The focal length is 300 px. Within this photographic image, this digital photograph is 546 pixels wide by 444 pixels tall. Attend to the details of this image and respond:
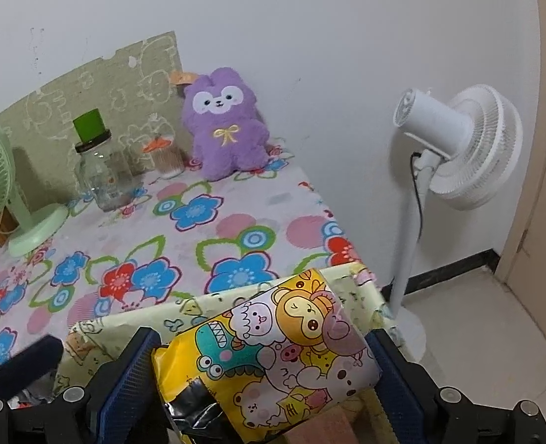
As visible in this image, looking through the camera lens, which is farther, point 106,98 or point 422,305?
point 422,305

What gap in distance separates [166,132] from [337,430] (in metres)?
0.612

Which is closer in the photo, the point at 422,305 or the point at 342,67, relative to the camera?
the point at 342,67

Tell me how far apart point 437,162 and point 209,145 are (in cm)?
46.0

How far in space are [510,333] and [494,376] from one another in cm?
21.1

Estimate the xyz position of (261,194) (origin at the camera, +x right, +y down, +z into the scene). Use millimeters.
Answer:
(-17, -42, 452)

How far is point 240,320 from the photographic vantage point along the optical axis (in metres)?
0.104

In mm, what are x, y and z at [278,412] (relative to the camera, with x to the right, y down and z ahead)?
(2, 61, 85)

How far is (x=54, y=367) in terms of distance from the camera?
0.118 m

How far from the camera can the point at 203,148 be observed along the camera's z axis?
50.0 centimetres

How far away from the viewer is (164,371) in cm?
9.3

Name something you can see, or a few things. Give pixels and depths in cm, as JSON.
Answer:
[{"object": "pale yellow fabric storage box", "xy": [144, 318], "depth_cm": 16.5}, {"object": "cartoon-printed soft pack", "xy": [278, 358], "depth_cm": 9.6}, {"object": "white standing fan", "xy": [465, 145], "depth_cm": 50.9}]

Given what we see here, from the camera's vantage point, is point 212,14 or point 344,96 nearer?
point 212,14

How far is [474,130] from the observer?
0.492 metres

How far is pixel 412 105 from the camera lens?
1.643ft

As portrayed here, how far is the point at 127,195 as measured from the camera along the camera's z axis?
51.5 cm

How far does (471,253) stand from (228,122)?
1.088 metres

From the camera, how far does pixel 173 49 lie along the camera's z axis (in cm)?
50.9
